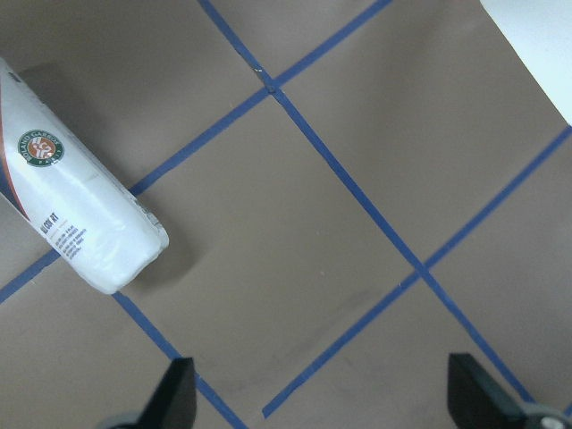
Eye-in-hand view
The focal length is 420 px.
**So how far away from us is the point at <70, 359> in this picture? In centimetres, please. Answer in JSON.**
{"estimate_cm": 41.3}

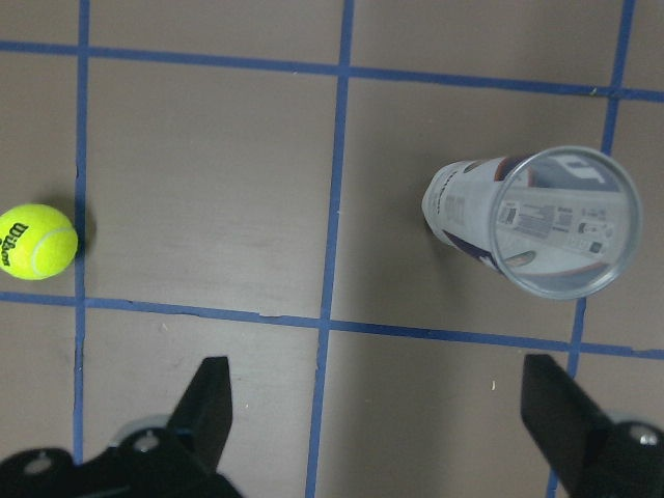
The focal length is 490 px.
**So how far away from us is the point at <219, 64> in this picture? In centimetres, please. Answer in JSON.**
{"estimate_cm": 44.3}

